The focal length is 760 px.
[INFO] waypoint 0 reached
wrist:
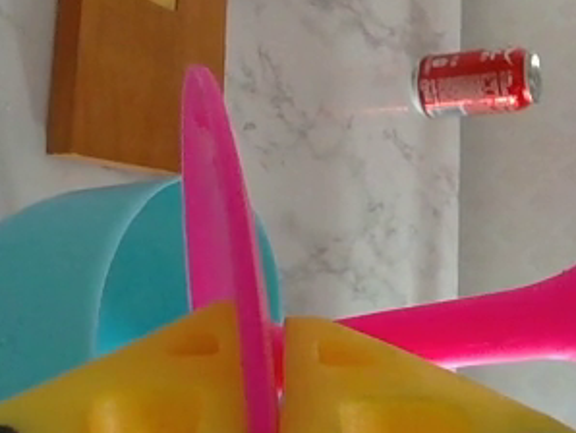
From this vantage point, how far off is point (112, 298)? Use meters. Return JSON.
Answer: {"value_m": 0.257}
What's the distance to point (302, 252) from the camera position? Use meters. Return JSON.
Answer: {"value_m": 0.582}
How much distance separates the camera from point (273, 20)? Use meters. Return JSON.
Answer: {"value_m": 0.553}
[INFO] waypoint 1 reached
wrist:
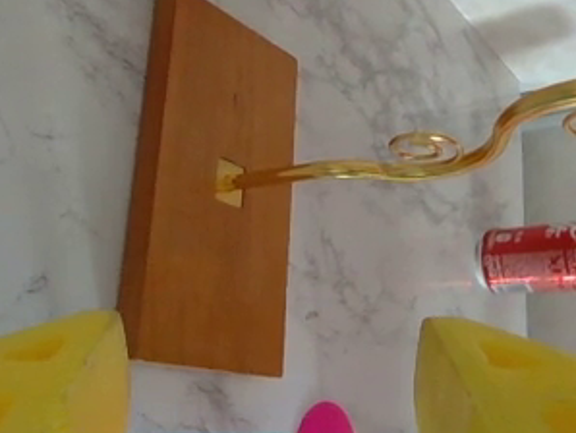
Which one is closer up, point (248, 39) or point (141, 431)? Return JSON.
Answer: {"value": "point (141, 431)"}
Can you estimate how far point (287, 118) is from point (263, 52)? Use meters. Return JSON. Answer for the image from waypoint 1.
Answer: {"value_m": 0.046}
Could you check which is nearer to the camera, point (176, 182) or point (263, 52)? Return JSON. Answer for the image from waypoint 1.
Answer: {"value": "point (176, 182)"}
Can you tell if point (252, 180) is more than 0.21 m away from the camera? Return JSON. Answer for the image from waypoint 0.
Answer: {"value": true}
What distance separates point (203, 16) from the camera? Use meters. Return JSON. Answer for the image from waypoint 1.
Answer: {"value_m": 0.443}
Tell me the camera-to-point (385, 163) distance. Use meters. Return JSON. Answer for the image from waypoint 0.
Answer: {"value_m": 0.713}
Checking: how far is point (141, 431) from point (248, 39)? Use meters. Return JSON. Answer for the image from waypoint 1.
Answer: {"value_m": 0.240}
